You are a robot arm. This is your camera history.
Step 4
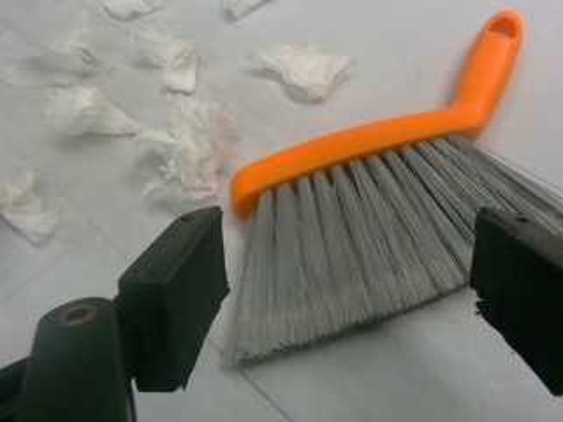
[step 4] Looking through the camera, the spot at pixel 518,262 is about 7.5 centimeters away.
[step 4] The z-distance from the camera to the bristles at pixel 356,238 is 14.0 centimeters.
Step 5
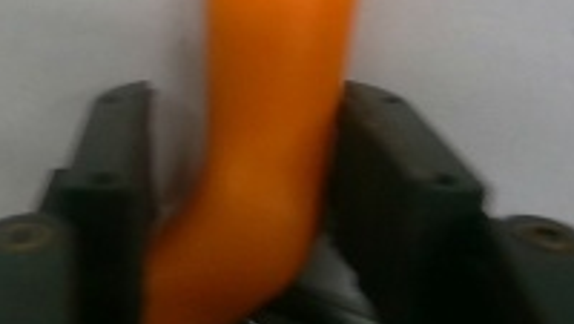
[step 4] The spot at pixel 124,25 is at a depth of 24.9 centimeters.
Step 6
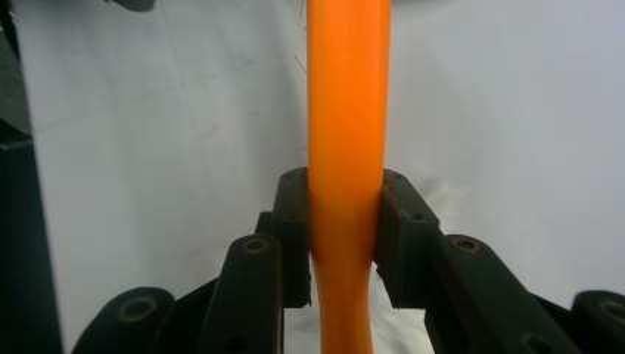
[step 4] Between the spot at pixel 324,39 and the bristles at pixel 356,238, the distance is 14.7 centimeters.
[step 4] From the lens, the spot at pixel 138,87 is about 21.4 centimeters away.
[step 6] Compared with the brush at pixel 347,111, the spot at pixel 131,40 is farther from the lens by 14.9 centimeters.
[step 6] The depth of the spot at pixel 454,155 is 21.1 centimeters.
